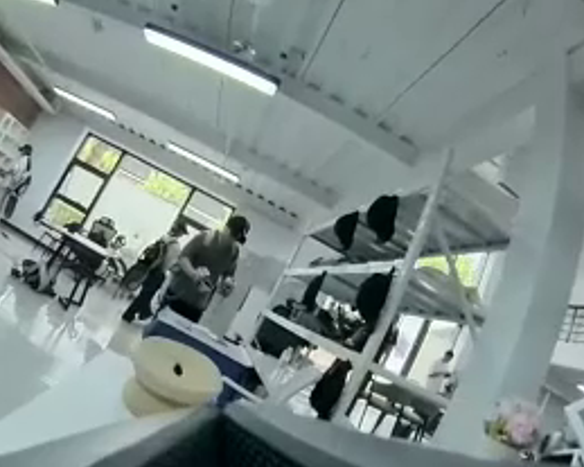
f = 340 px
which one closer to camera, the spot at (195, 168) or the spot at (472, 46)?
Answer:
spot at (472, 46)
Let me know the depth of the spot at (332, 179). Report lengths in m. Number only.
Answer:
4.50
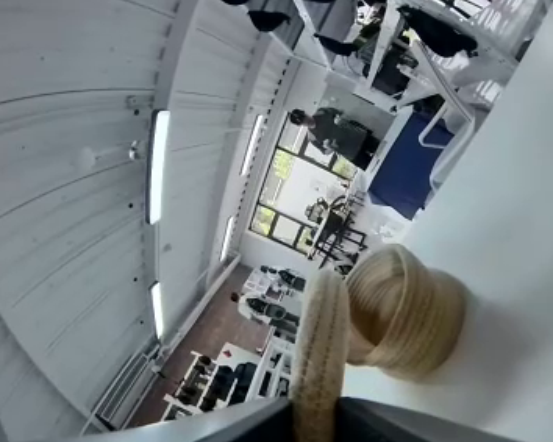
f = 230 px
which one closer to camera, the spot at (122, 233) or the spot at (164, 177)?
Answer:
spot at (122, 233)
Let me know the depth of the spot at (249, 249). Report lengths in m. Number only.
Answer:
5.39
